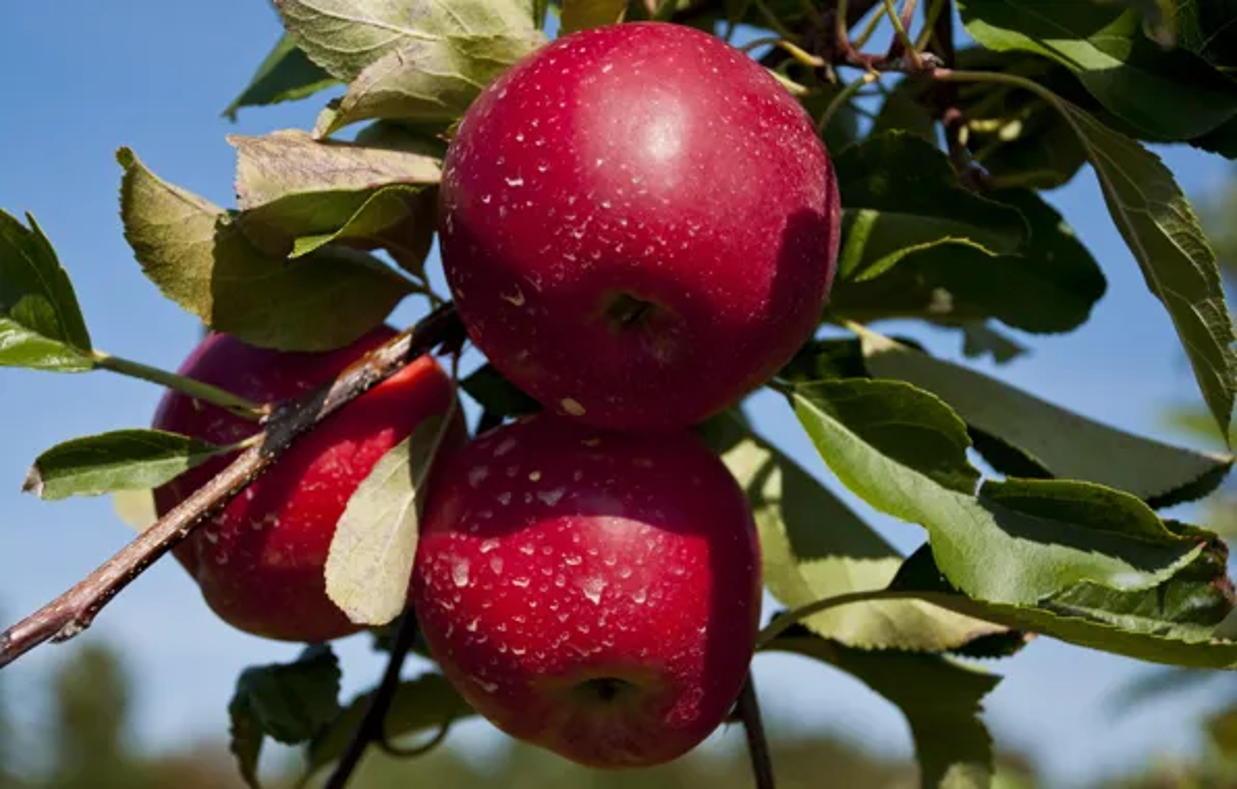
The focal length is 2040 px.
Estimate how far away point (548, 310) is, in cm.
38.1
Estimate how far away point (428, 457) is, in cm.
42.9
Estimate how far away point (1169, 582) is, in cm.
39.3
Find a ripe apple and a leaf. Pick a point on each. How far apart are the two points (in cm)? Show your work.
Ripe apple: pixel (638, 227), depth ≈ 37.2 cm
Leaf: pixel (993, 518), depth ≈ 39.1 cm
Difference across the image ≈ 8.7 cm
Depth difference = 39.1 − 37.2 = 1.9 cm
Total distance = √(difference across the image² + depth difference²) = √(8.7² + 1.9²) = 8.9 cm
